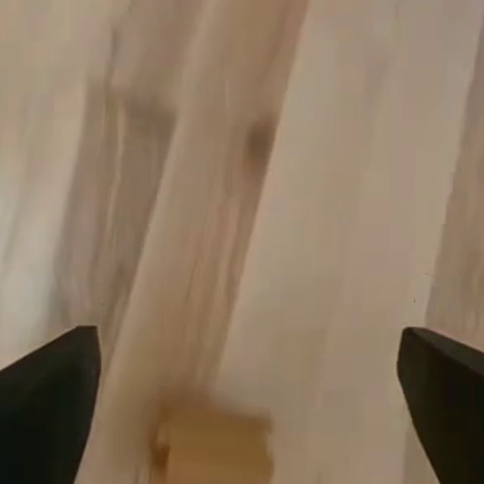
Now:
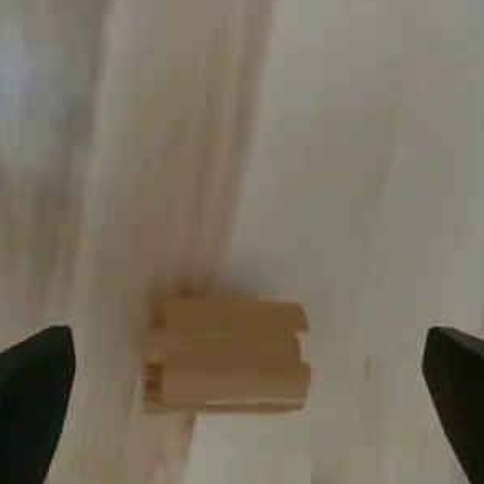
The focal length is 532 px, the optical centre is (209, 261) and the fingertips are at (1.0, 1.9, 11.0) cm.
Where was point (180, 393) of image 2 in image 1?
[178, 474]
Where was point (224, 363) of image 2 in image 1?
[213, 450]
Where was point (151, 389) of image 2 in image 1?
[158, 468]
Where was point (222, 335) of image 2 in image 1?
[212, 430]
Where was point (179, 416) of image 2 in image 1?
out of view
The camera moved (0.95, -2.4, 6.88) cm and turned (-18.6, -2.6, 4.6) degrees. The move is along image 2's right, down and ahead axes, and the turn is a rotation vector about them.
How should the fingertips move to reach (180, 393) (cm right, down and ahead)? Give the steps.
Match in image 1: (178, 474)
Lens distortion: small
With the camera's turn undone = (178, 474) rotated by (18.6, 2.6, -4.6) degrees = (213, 292)
Shift in y = 292 − 393 = -101 px
Pixels from centre = 292 − 261 = 31 px
Depth = (focal length × move down − pixels from centre × move ahead) ÷ shift = (532 × (-2.4) − 31 × 6.88) ÷ (-101) = (-1276.8 − 213.28) ÷ (-101) = -1490.08 ÷ (-101) = 14.8 cm
Right of the camera = (x − centre x) × depth ÷ focal length = (180 − 209) × 14.8 ÷ 532 = -0.8 cm
Down from the camera = (y − centre y) × depth ÷ focal length = (393 − 261) × 14.8 ÷ 532 = 3.7 cm
Offset = (right, down, depth) − fingertips = (-0.8, 3.7, 14.8) − (1.0, 1.9, 11.0) = (-1.8, 1.8, 3.8) cm
If I closed now, would that point be between the fingertips? no
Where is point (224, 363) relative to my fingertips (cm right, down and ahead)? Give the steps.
Match in image 1: (213, 450)
Lens distortion: small
With the camera's turn undone = (213, 450) rotated by (18.6, 2.6, -4.6) degrees = (244, 268)
Shift in y = 268 − 363 = -95 px
Pixels from centre = 268 − 261 = 7 px
Depth = (focal length × move down − pixels from centre × move ahead) ÷ shift = (532 × (-2.4) − 7 × 6.88) ÷ (-95) = (-1276.8 − 48.16) ÷ (-95) = -1324.96 ÷ (-95) = 13.9 cm
Right of the camera = (x − centre x) × depth ÷ focal length = (224 − 209) × 13.9 ÷ 532 = 0.4 cm
Down from the camera = (y − centre y) × depth ÷ focal length = (363 − 261) × 13.9 ÷ 532 = 2.7 cm
Offset = (right, down, depth) − fingertips = (0.4, 2.7, 13.9) − (1.0, 1.9, 11.0) = (-0.6, 0.8, 2.9) cm
If I closed now, would that point be between the fingertips? no
